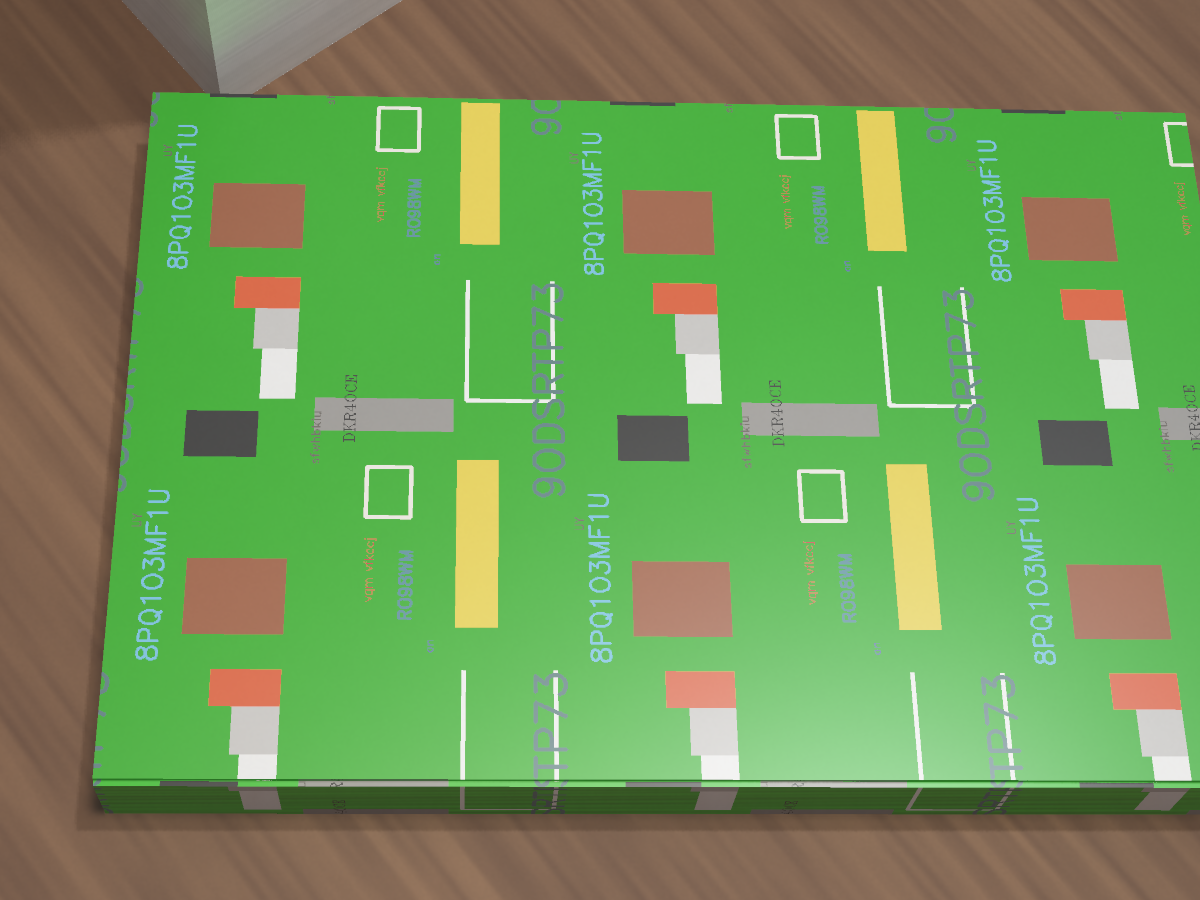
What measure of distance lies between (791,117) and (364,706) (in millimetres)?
150

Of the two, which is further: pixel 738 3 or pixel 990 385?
pixel 738 3

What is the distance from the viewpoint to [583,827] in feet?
1.300

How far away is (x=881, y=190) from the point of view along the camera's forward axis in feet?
1.447

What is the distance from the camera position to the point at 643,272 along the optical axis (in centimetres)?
42.9

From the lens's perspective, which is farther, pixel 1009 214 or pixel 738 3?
pixel 738 3

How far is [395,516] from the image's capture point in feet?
1.322

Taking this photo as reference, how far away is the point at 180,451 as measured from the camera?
0.406 m

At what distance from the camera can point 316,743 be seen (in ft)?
1.257

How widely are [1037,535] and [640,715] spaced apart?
3.23 inches

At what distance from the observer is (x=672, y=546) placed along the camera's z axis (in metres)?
0.404

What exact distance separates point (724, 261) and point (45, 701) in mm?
152

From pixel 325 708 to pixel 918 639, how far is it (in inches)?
4.17

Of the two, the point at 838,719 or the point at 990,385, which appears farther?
the point at 990,385

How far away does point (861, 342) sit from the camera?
1.395ft

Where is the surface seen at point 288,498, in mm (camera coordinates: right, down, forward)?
(-57, 9, 403)

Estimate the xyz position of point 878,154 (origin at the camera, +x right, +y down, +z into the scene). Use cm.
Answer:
(5.6, -5.9, 44.5)

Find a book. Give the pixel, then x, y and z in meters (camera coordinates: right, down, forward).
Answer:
(657, 461), at (0.011, 0.002, 0.411)
